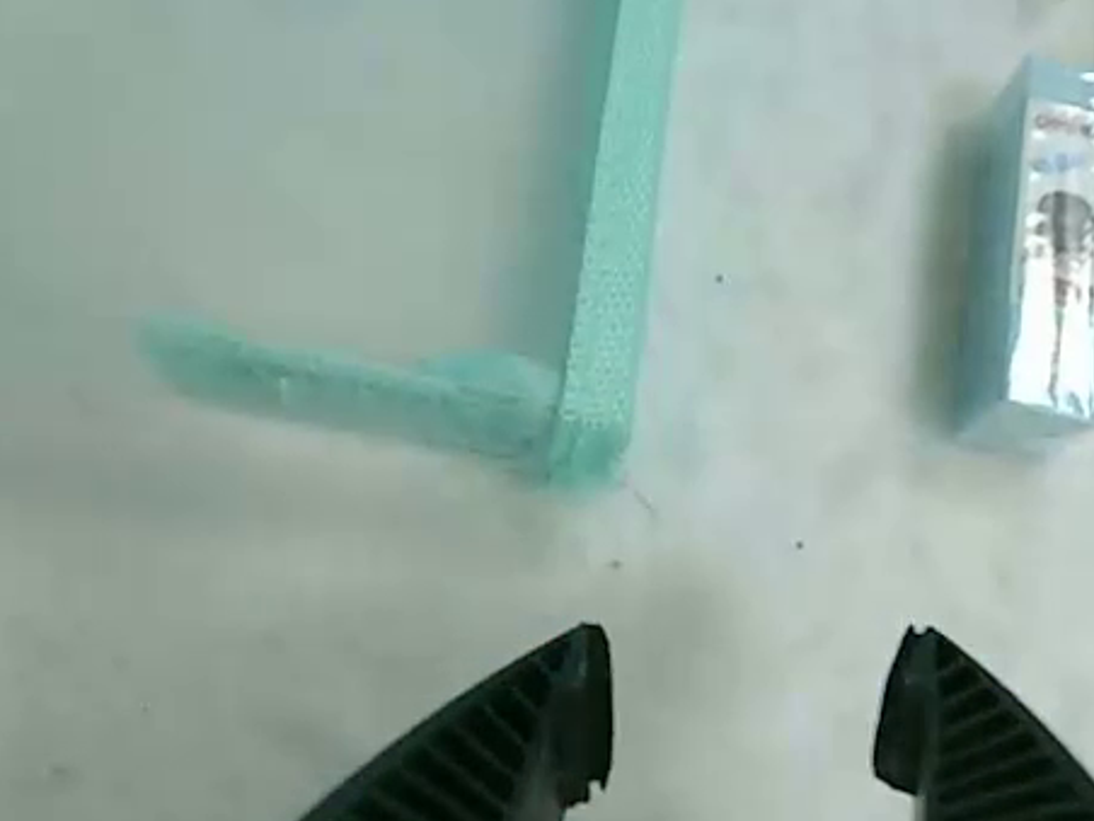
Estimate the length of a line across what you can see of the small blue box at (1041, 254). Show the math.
True size ≈ 7.3 cm
Opposite edges: (1024, 454), (1059, 65)
Size in pixels = √((1059 - 1024)² + (454 - 65)²) = 391 px
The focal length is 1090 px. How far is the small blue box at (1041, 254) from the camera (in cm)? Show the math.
Distance from the camera = focal length · true size / size in pixels = 1090 · 7.3 / 391 = 20.4 cm
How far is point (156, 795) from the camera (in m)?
0.171
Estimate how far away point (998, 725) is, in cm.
11.5
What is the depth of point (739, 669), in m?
0.188
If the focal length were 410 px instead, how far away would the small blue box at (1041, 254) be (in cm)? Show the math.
Distance from the camera = focal length · true size / size in pixels = 410 · 7.3 / 391 = 7.7 cm
